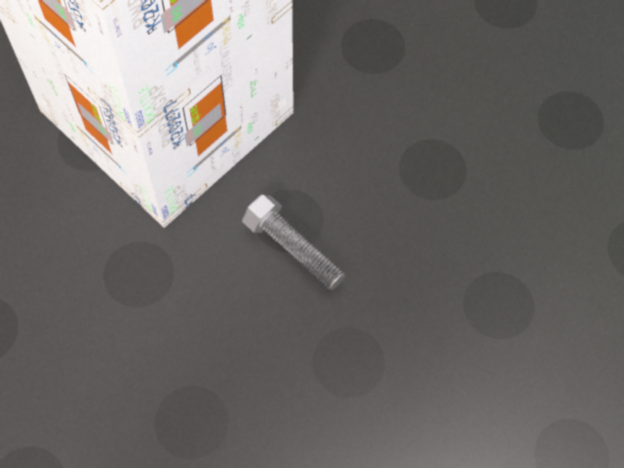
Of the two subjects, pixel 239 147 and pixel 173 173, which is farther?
pixel 239 147

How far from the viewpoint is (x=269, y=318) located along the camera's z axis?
392mm

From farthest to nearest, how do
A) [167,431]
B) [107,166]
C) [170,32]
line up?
1. [107,166]
2. [167,431]
3. [170,32]

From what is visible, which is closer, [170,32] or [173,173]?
[170,32]

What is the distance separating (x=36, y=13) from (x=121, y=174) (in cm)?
8.1

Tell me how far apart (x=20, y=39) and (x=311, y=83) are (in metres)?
0.12

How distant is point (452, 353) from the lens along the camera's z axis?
1.271 feet

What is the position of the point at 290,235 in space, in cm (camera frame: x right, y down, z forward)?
(-0.8, 0.1, 39.3)

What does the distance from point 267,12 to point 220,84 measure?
0.03 meters

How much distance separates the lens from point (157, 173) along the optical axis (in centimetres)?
36.7

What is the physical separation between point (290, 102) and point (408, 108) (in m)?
0.05

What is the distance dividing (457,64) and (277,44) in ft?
0.30

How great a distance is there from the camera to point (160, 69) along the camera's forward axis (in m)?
0.32

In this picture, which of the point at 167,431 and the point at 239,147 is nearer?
the point at 167,431

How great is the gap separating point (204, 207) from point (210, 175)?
0.01 m

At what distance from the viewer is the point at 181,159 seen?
0.38m

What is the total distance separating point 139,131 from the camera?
337mm

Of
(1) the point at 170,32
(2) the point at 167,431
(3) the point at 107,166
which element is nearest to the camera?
(1) the point at 170,32

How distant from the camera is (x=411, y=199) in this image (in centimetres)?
41.0

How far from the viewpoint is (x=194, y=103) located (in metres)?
0.35

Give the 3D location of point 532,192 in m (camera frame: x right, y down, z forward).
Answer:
(0.081, -0.015, 0.412)

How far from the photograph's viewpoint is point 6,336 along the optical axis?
1.273 feet

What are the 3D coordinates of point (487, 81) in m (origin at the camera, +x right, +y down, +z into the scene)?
(0.068, -0.059, 0.430)
